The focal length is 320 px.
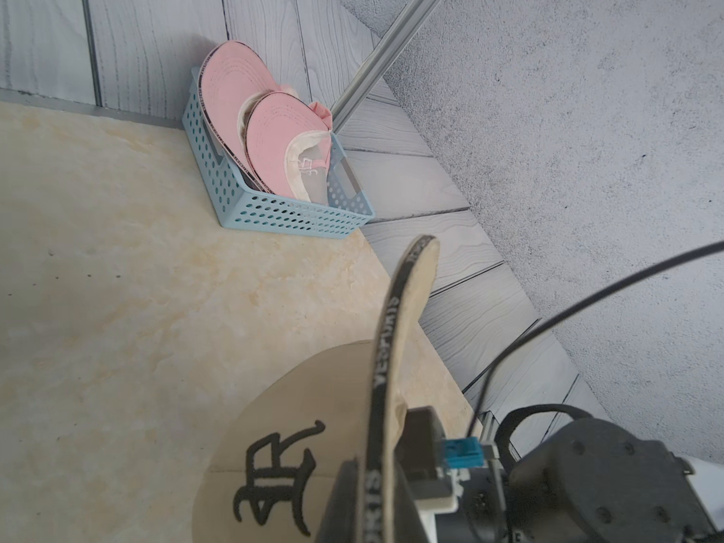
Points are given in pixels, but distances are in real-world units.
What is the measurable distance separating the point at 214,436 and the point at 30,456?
0.130 m

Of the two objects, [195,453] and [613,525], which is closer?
[613,525]

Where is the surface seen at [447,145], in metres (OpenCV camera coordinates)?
(0.173, -0.236, 0.662)

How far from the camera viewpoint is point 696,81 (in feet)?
1.567

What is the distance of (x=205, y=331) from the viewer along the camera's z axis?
35.5 cm

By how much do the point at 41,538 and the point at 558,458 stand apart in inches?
12.60

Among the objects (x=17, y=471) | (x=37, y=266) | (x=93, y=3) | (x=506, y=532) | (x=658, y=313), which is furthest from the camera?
(x=658, y=313)

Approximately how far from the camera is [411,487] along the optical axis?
13.9 cm

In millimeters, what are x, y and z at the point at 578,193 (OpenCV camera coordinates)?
(379, -127, 573)

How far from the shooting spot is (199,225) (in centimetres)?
42.1

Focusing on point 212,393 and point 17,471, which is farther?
point 212,393

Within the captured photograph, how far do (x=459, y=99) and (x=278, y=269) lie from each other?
46.6 centimetres

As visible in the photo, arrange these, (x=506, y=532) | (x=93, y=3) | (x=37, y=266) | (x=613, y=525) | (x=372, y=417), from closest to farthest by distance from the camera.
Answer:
(x=372, y=417) → (x=613, y=525) → (x=506, y=532) → (x=37, y=266) → (x=93, y=3)

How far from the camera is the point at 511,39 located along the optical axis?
579 mm

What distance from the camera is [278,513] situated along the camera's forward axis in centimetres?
12.1

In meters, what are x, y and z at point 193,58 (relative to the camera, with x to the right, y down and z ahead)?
(-0.222, -0.262, 0.437)

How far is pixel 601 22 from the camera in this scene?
1.699 ft

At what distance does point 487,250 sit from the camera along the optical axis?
2.157ft

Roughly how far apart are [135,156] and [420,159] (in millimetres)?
495

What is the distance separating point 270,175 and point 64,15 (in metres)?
0.242

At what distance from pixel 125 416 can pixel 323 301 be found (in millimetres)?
295

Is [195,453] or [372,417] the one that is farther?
[195,453]

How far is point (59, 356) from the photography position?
0.844ft
